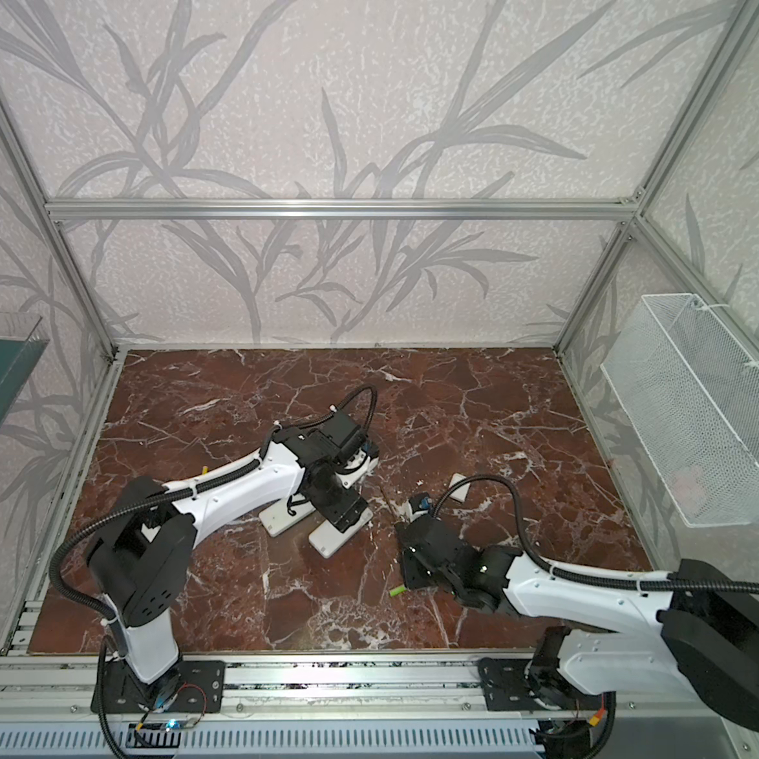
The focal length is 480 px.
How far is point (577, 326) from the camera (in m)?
1.21
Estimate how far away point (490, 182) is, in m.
0.96
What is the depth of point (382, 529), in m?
0.93
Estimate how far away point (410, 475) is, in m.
1.01
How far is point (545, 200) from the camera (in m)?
0.99
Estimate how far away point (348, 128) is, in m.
0.88
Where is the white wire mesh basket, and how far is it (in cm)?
(717, 452), 78.9 cm
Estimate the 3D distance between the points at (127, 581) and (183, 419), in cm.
65.6
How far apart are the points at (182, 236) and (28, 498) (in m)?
0.63
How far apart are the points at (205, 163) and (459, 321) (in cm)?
72.1
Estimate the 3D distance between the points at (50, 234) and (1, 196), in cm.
12.4
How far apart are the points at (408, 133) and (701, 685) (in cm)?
89.1
